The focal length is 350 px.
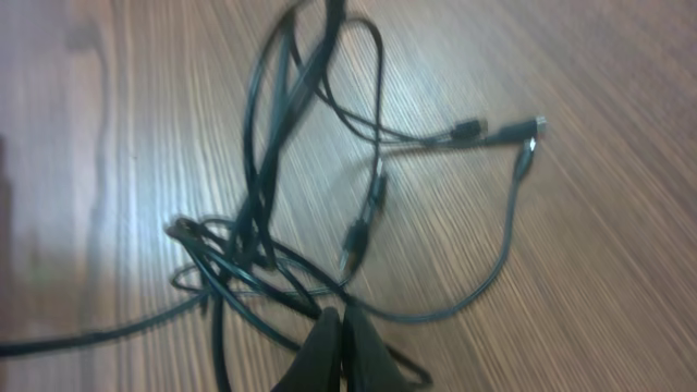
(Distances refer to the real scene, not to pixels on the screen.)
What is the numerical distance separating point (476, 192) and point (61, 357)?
329 millimetres

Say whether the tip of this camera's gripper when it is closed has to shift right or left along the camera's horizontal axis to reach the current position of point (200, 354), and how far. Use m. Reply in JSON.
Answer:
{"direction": "left", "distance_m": 0.099}

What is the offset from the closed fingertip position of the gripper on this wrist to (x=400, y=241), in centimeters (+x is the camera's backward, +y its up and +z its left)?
(-14.7, 0.4, -3.8)

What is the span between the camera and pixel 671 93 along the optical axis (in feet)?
0.785

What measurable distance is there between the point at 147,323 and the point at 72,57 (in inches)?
12.20

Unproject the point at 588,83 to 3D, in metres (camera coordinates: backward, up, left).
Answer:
(-0.253, 0.081, -0.177)

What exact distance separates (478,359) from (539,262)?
71 mm

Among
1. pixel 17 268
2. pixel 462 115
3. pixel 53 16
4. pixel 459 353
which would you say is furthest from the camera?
pixel 53 16

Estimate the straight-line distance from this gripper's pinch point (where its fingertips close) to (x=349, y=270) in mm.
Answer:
148

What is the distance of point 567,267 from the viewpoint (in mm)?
216

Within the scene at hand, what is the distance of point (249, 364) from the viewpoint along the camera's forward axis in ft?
0.769

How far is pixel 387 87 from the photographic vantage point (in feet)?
0.936

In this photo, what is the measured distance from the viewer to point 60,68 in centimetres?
37.6

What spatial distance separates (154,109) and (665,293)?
0.408m

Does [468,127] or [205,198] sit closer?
[468,127]

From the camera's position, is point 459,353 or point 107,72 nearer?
point 459,353

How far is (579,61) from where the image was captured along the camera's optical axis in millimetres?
260

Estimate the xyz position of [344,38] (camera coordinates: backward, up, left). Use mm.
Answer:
(-311, 139, 0)

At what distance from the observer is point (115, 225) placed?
0.293 m

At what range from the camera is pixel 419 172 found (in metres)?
0.256

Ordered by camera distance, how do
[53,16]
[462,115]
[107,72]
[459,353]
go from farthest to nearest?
[53,16]
[107,72]
[462,115]
[459,353]

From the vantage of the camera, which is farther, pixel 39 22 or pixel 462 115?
pixel 39 22

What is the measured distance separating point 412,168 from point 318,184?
0.232ft

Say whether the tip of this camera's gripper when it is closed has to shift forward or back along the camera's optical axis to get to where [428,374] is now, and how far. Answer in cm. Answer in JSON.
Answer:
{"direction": "forward", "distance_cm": 11.7}

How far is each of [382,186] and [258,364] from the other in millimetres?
148

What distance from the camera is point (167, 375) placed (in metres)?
0.243

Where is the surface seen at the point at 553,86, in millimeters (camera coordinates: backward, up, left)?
(-258, 80, -154)
